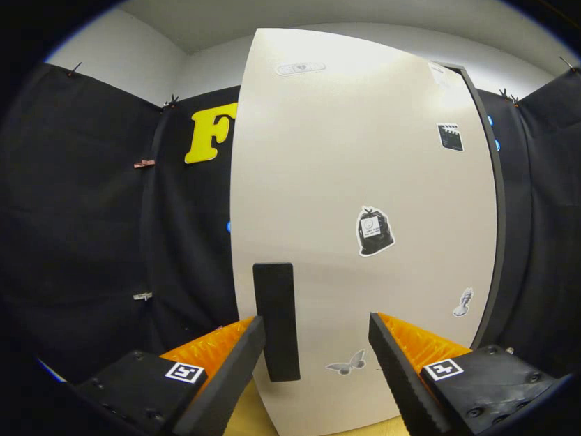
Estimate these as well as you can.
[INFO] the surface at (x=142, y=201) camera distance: 34.3 inches
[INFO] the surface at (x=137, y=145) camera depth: 33.0 inches
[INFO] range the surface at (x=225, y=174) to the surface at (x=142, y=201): 16.9 inches
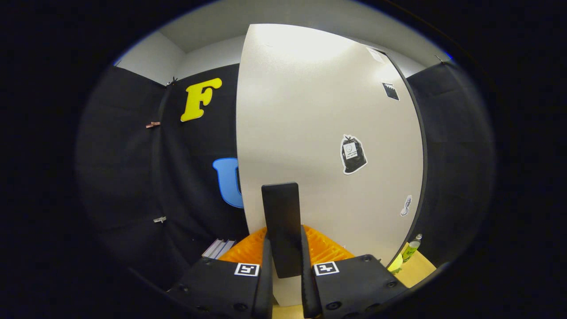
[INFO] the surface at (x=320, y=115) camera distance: 6.0 inches
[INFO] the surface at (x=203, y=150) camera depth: 26.3 inches
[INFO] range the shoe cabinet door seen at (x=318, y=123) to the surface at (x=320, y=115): 0.4 inches
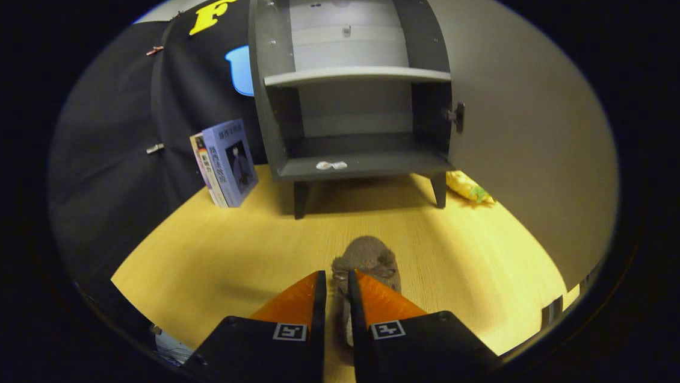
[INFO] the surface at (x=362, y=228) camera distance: 15.6 inches
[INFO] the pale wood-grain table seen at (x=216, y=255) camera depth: 13.2 inches
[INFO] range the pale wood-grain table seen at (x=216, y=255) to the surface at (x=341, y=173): 12.7 inches
